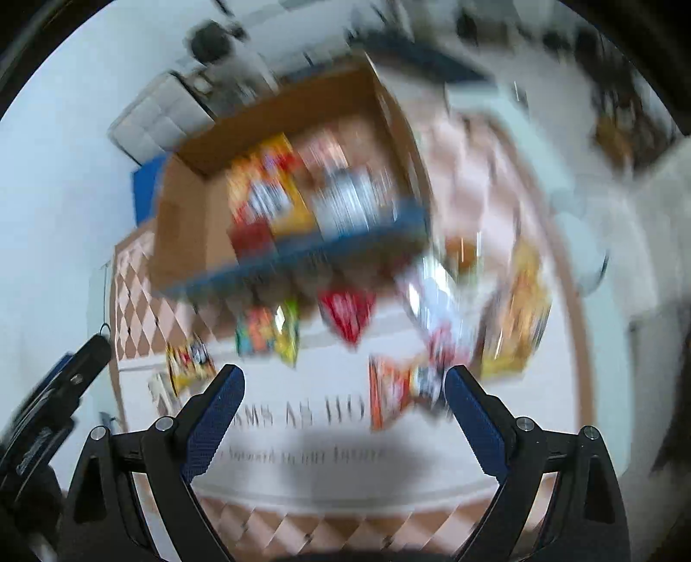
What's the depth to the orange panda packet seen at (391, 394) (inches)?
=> ~9.9 inches
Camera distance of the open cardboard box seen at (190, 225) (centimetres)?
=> ~35.0 centimetres
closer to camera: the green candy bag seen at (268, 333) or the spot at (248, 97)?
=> the green candy bag seen at (268, 333)
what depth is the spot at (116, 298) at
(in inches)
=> ~17.9 inches
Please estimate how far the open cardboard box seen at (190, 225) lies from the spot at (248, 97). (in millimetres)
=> ~1845 millimetres
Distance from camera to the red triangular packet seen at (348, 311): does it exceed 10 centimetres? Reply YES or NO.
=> YES
